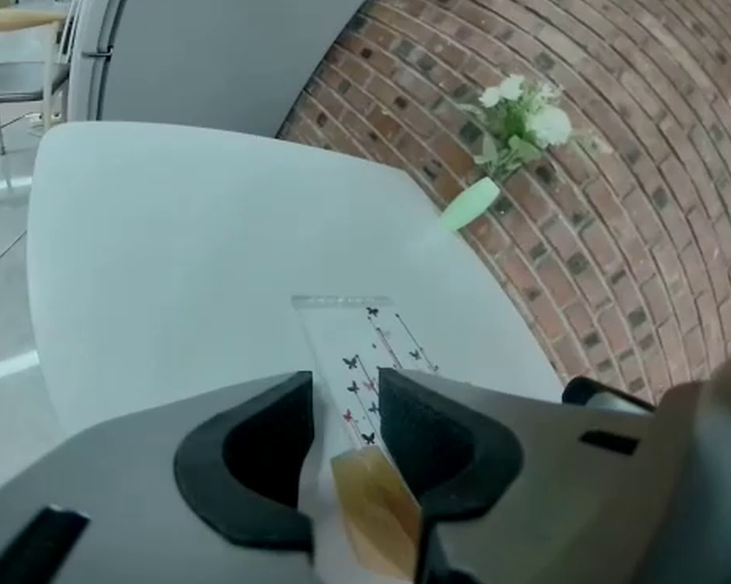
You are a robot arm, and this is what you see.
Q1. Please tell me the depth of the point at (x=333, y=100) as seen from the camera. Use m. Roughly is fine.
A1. Roughly 0.54 m from the viewpoint.

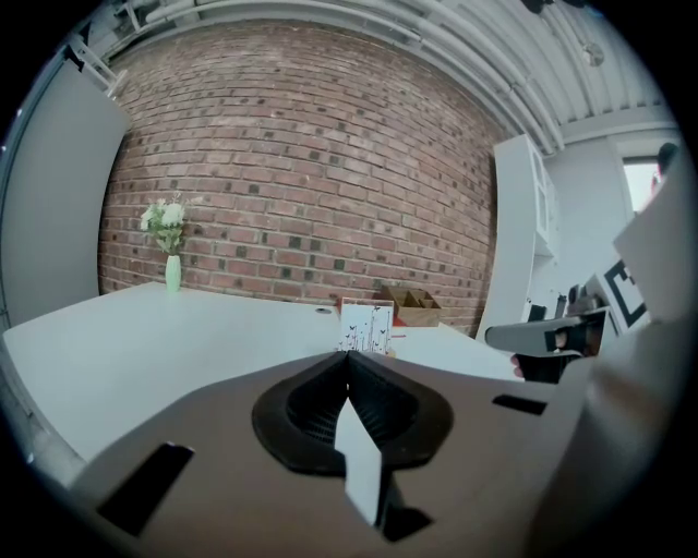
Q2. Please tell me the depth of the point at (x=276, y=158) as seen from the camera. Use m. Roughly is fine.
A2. Roughly 0.52 m from the viewpoint.

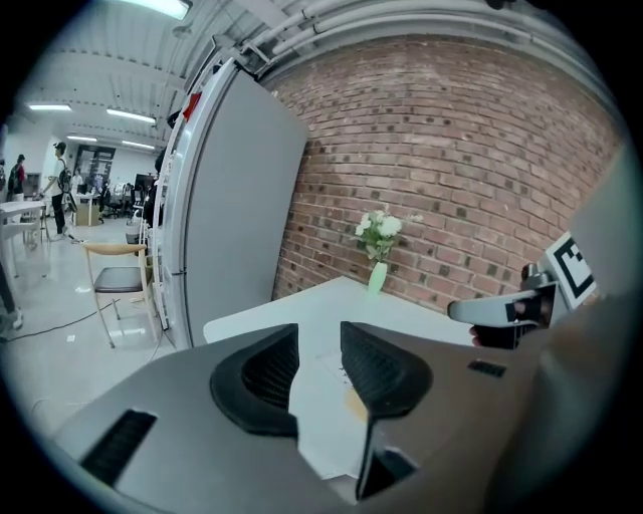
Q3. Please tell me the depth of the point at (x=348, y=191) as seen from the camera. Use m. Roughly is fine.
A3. Roughly 0.69 m from the viewpoint.

